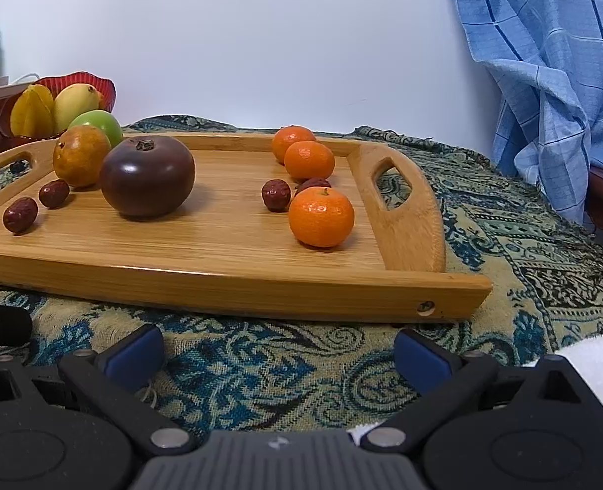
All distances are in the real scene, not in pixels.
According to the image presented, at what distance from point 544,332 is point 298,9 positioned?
69.3cm

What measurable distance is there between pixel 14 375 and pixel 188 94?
0.738 metres

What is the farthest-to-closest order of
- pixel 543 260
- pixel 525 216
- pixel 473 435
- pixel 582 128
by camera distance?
pixel 582 128, pixel 525 216, pixel 543 260, pixel 473 435

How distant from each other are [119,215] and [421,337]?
20.6 cm

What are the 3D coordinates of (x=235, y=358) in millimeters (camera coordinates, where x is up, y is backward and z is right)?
(-48, -149, -27)

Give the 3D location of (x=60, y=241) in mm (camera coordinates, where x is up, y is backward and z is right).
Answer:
(2, -196, -149)

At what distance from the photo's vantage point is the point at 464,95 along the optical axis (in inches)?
27.16

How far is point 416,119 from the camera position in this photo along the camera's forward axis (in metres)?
0.717

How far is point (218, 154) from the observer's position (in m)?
0.361

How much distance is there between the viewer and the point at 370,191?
0.277m

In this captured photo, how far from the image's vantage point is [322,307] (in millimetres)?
160

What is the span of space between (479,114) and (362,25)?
1.025 ft

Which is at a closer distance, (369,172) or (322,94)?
(369,172)

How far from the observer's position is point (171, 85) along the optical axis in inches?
27.02

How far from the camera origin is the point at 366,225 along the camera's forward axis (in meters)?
0.240

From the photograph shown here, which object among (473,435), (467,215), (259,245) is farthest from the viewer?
(467,215)

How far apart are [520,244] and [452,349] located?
5.97 inches

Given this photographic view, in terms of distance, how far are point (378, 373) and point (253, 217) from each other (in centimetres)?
13.3

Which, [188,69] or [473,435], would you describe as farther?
[188,69]

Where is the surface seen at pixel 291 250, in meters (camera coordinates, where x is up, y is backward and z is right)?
(-0.003, -0.205, -0.006)

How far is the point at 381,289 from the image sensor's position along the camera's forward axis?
0.506 feet

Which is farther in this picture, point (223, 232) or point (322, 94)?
point (322, 94)

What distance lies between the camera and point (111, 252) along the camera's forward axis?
0.628 feet
